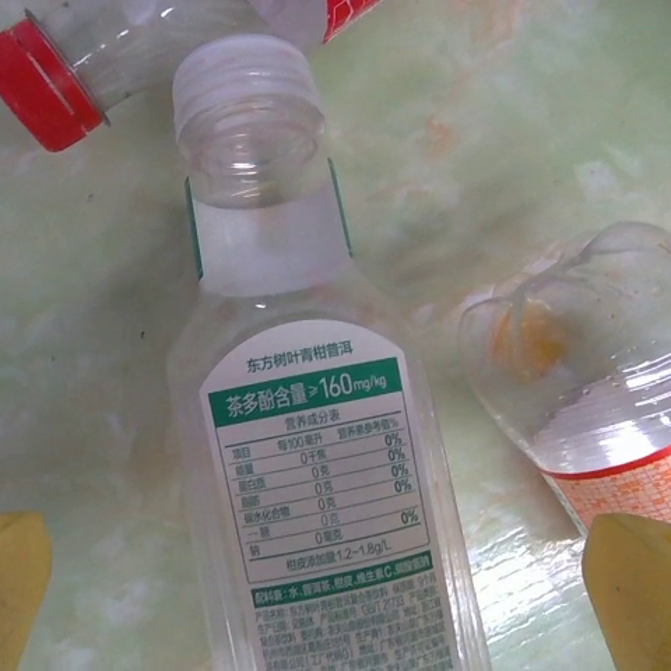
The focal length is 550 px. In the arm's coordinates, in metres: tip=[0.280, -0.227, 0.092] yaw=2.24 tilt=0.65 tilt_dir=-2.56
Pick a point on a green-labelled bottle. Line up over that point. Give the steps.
Green-labelled bottle: pixel (309, 418)
Going straight down, the gripper lands at: (310, 494)
Error right in the image ≈ 0.000 m
Error up in the image ≈ 0.016 m
Image right, in the arm's axes = (cos(yaw), sin(yaw)) = (cos(2.24), sin(2.24)) = (-0.620, 0.784)
Image up, in the arm's axes = (-sin(yaw), cos(yaw)) = (-0.784, -0.620)
Move = error right · image right + error up · image up = 0.000 · (-0.620, 0.784) + 0.016 · (-0.784, -0.620) = (-0.013, -0.010) m
New position = tip + move = (0.280, -0.227) + (-0.013, -0.010) = (0.267, -0.237) m
Length of the move = √((-0.013)² + (-0.010)²) = 0.016 m
Lined up before the move (within 0.02 m)? 0.016 < 0.02, so yes
